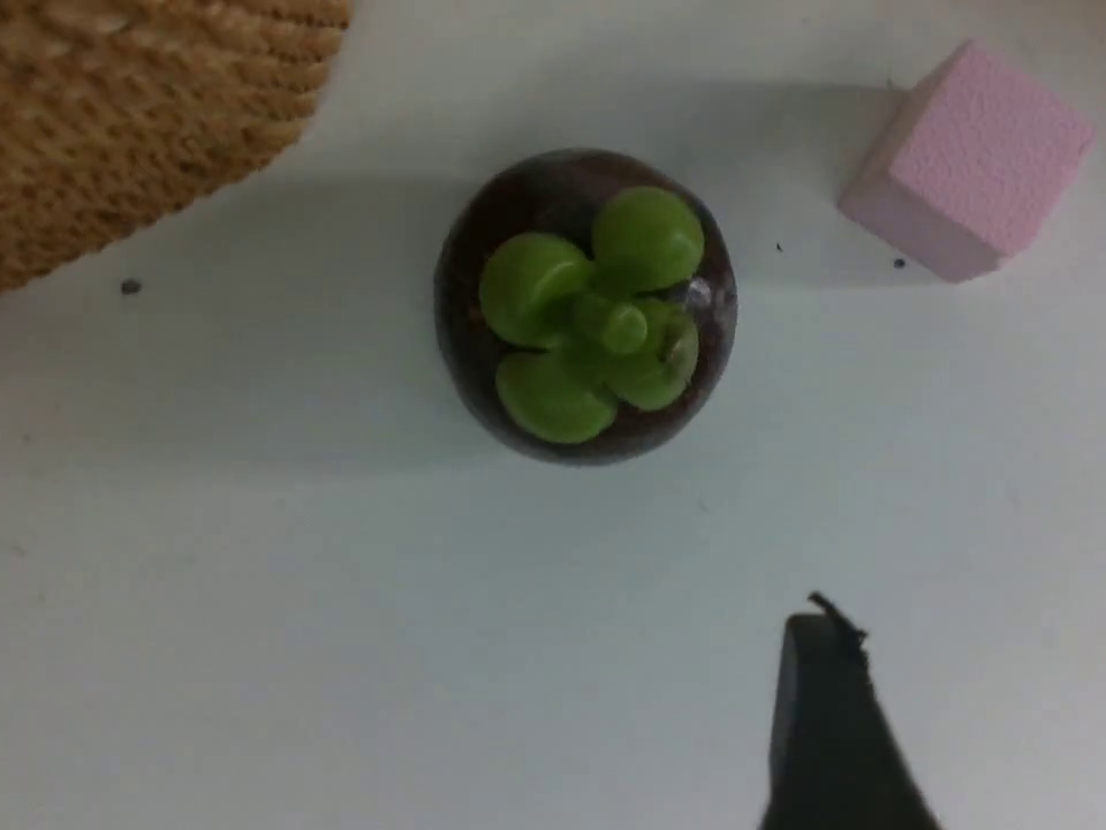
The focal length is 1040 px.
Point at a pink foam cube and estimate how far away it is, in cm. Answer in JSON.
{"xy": [968, 161], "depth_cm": 22.3}
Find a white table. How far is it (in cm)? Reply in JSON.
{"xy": [323, 644], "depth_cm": 23.2}
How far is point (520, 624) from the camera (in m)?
0.238
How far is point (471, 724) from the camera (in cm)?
23.5
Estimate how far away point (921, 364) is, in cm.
25.8
